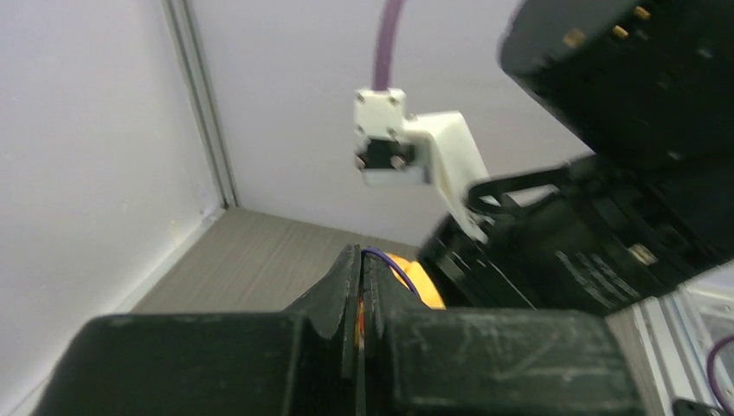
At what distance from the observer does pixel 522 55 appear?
10.3cm

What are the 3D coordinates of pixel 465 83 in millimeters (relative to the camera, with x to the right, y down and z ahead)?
(134, -172, 507)

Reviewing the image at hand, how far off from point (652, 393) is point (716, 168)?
475 mm

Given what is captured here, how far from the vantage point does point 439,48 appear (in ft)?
1.604

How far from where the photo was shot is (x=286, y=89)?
0.593m

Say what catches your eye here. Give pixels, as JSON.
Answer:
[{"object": "thin purple cable", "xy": [395, 265]}]

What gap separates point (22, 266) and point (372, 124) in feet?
1.612

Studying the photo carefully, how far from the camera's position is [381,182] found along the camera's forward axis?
0.177 metres

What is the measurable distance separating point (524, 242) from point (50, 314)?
1.874ft

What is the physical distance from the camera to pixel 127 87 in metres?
0.512

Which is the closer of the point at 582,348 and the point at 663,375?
the point at 582,348

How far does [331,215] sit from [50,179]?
0.409 meters

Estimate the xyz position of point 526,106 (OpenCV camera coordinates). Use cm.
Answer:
(21.5, -14.0, 49.9)

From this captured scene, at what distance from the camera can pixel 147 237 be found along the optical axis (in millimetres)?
594

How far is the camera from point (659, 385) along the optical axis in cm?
45.8

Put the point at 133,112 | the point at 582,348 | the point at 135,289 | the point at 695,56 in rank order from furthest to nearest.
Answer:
the point at 135,289 > the point at 133,112 > the point at 695,56 > the point at 582,348

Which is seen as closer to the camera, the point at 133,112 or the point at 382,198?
the point at 133,112

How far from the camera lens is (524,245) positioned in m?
0.158
